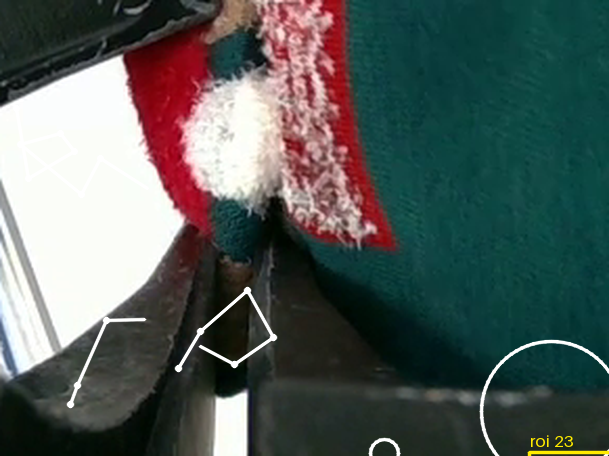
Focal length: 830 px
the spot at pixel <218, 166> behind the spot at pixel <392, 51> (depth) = 26 mm
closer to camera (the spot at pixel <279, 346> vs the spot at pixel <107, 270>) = The spot at pixel <279, 346>
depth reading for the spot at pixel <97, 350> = 86 mm
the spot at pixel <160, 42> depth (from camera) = 132 mm
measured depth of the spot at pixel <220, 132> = 122 mm
